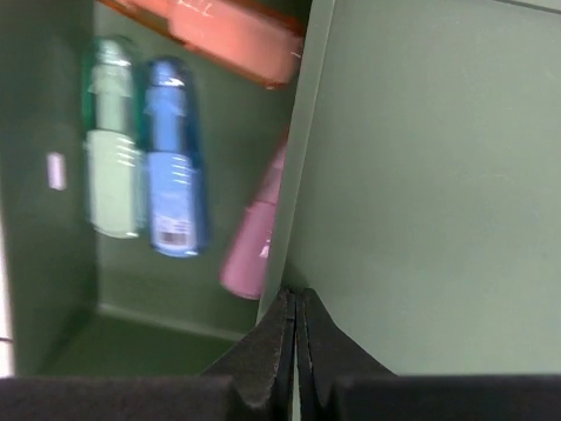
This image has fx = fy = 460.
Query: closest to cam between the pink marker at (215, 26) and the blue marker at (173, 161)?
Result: the pink marker
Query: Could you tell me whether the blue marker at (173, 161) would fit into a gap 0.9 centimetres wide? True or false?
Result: false
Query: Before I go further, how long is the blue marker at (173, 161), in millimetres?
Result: 86 millimetres
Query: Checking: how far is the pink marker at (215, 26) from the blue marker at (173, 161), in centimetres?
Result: 5.8 centimetres
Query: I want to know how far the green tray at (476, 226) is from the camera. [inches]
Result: 5.3 inches
